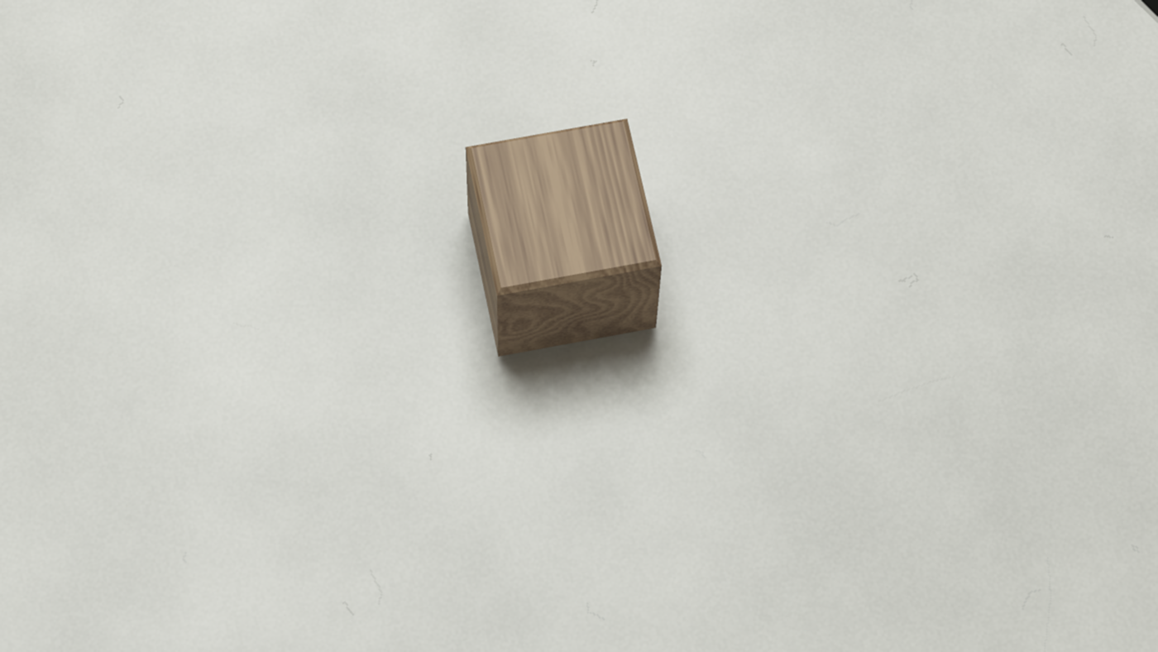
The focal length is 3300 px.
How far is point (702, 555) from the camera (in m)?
0.589
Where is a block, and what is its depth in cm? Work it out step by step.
Location: (562, 237)
Edges: (545, 134), (583, 340)
Apparent size = sqrt((583 - 545)^2 + (340 - 134)^2) = 209 px
Real size: about 4.0 cm
Distance from the camera = focal length * real size / apparent size = 3300 * 4.0 / 209 = 63.2 cm
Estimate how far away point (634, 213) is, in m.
0.583
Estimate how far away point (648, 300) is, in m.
0.593
